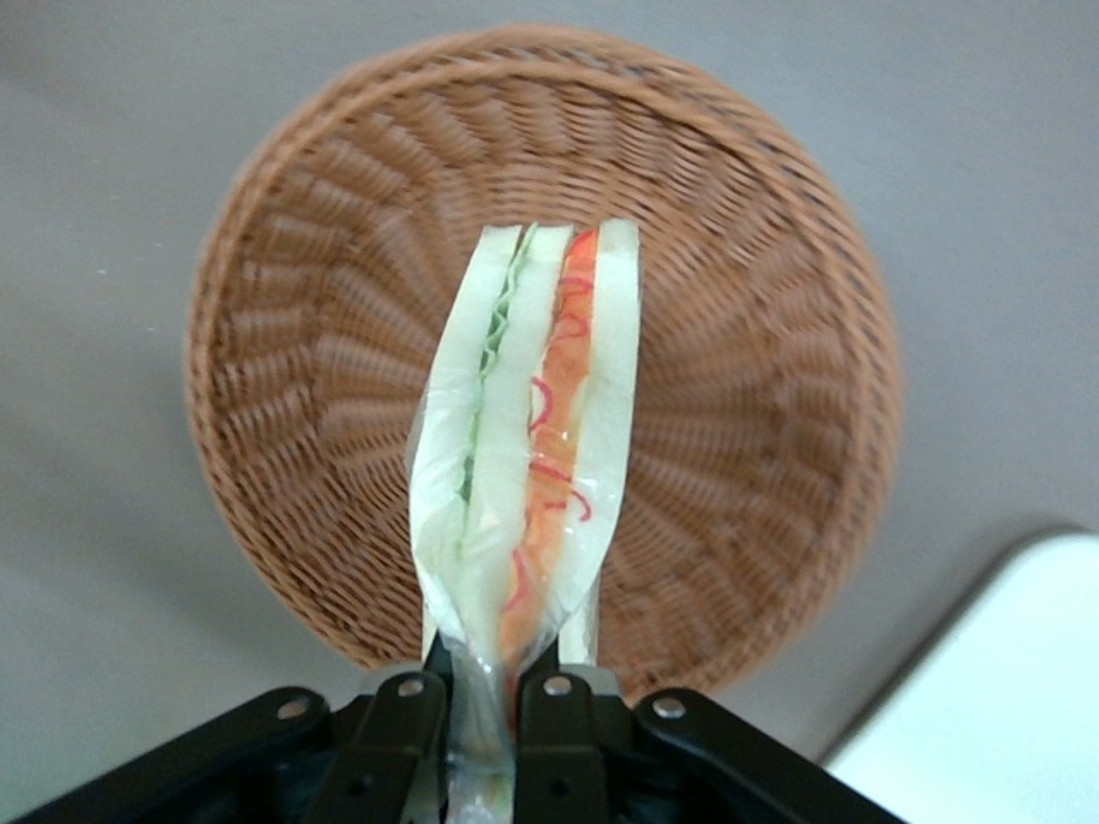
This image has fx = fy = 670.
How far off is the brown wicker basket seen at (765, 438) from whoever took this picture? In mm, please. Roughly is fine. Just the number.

296

